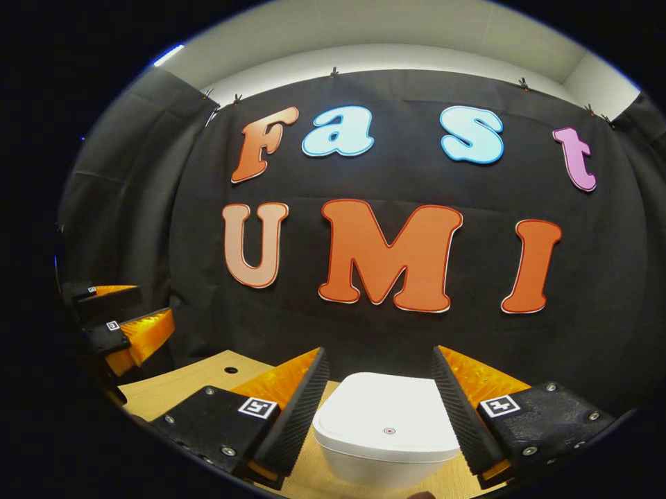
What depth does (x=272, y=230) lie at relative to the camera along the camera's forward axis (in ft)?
2.258

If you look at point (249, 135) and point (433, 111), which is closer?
point (433, 111)

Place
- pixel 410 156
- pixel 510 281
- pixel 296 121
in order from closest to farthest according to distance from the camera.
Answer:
pixel 510 281 < pixel 410 156 < pixel 296 121

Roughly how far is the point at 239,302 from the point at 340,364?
0.437 meters

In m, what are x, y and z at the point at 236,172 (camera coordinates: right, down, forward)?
(-0.406, -0.349, 0.793)

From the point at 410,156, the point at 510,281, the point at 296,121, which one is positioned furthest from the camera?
the point at 296,121

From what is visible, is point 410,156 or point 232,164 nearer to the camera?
point 410,156

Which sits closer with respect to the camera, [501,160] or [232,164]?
[501,160]

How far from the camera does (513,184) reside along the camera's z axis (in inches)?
17.17

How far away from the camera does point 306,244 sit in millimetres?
647

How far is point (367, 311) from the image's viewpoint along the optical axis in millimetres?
592

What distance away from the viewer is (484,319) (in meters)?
0.458

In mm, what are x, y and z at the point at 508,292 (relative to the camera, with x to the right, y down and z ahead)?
(449, 126, 433)

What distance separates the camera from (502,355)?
431mm

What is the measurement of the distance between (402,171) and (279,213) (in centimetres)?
39.1

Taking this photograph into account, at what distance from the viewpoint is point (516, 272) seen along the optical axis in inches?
16.77

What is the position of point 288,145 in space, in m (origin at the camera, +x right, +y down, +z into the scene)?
(-0.175, -0.411, 0.700)

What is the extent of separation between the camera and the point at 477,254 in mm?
467

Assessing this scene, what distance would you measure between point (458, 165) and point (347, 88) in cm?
56.9

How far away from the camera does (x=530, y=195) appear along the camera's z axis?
414 mm

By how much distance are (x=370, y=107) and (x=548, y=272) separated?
81.3 cm

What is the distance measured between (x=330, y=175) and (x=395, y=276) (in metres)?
0.376

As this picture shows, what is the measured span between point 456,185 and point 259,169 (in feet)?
2.172
